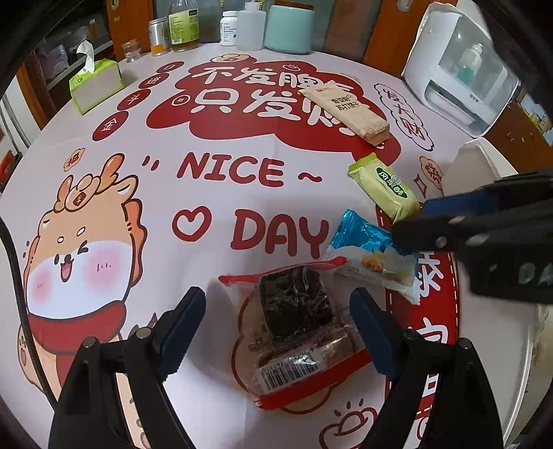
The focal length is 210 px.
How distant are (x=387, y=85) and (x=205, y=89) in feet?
1.259

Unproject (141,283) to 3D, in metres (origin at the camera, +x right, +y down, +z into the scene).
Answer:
(-0.093, 0.034, 0.124)

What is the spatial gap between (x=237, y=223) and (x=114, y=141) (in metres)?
0.194

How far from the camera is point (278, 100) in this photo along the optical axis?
0.233 meters

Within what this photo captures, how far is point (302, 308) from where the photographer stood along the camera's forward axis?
0.113 metres

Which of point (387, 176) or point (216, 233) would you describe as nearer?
point (216, 233)

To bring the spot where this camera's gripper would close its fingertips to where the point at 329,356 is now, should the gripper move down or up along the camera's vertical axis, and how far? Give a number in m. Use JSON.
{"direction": "down", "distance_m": 0.040}

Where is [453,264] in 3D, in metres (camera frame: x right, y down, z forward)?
(0.183, 0.030, 0.159)

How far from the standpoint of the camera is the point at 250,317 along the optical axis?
0.125 metres

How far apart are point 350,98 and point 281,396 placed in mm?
327

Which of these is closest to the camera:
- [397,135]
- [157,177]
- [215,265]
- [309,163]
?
[215,265]

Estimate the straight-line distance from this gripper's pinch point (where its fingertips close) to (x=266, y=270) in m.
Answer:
0.015

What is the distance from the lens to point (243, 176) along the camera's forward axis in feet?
0.560

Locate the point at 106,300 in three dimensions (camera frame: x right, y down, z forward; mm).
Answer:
(-123, 48, 114)

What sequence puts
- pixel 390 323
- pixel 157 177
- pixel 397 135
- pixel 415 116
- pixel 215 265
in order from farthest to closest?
pixel 415 116
pixel 397 135
pixel 157 177
pixel 215 265
pixel 390 323

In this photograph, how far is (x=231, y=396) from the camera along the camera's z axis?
0.101 metres

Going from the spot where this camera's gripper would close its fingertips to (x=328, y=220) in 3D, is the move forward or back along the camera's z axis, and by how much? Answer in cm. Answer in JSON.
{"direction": "forward", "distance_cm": 3.1}

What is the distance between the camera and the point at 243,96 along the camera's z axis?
9.09 inches

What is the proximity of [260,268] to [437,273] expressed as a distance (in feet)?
0.531

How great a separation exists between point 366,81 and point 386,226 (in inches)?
13.93

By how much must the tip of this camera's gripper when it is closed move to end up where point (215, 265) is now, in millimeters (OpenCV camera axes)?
(-40, -14, 6)

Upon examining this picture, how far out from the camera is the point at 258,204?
0.526ft

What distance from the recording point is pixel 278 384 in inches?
3.93

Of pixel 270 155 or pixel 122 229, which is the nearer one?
pixel 122 229

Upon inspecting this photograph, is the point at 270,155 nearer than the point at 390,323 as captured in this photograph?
No

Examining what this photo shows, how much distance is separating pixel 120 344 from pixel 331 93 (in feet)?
1.073

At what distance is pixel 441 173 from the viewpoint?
0.220 m
